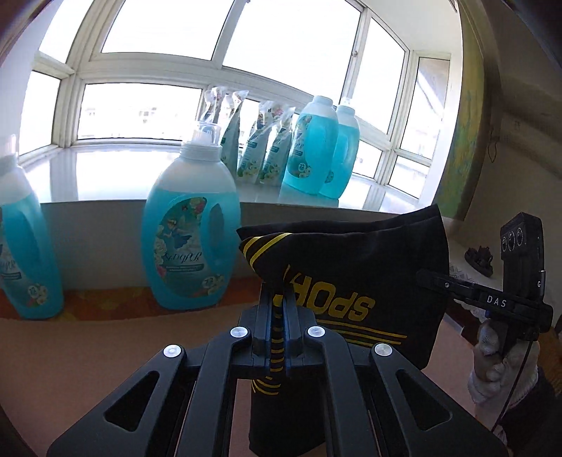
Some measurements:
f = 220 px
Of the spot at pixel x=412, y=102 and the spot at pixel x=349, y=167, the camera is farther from the spot at pixel x=412, y=102.
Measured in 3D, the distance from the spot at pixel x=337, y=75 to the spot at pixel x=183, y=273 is 60 inches.
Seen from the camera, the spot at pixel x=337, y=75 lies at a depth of 45 inches.
